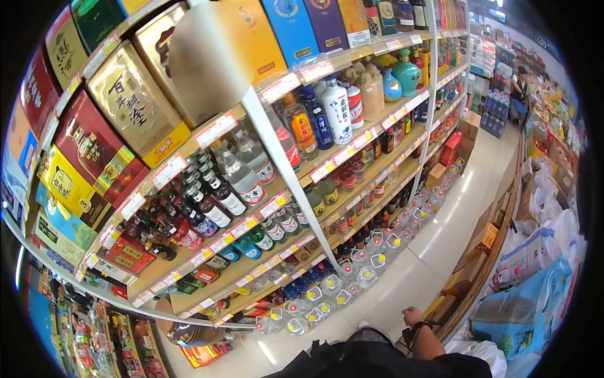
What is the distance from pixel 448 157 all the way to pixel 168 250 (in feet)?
6.518

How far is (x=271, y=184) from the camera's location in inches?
23.70

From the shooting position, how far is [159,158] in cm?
32.1

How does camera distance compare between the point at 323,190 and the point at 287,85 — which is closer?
the point at 287,85

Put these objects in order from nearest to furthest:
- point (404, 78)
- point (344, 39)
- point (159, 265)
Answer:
point (344, 39)
point (159, 265)
point (404, 78)

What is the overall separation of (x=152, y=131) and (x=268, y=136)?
0.837 feet

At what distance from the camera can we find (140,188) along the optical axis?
325mm

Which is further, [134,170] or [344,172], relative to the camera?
[344,172]

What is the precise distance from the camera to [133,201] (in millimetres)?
324

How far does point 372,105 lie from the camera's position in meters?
0.604

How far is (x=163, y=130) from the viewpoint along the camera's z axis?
0.970 feet

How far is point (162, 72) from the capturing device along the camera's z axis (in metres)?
0.253

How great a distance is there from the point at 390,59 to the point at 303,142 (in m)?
0.623

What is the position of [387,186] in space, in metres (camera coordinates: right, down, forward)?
(0.554, -0.029, 1.096)

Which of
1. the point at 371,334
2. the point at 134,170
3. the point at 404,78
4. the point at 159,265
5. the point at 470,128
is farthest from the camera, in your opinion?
the point at 470,128

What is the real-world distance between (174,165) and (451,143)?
1878mm

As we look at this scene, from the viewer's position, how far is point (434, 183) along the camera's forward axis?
54.37 inches

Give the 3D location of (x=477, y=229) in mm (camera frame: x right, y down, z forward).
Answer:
(1592, 332, 1123)

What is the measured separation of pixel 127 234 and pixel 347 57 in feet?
2.944

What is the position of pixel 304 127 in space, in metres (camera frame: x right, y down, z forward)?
(0.022, -0.183, 0.531)

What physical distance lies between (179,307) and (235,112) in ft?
3.139

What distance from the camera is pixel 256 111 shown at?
0.372m

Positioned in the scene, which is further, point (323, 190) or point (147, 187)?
point (323, 190)
